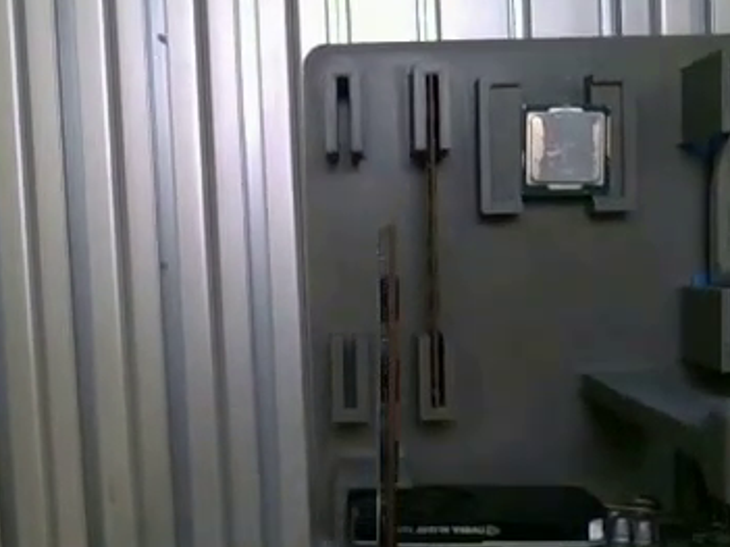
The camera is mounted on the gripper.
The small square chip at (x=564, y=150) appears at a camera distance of 343 mm.
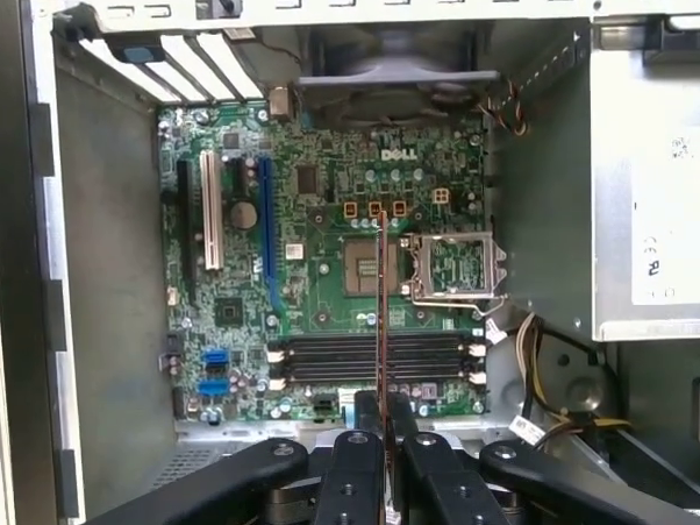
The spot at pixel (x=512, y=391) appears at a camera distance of 366 mm.
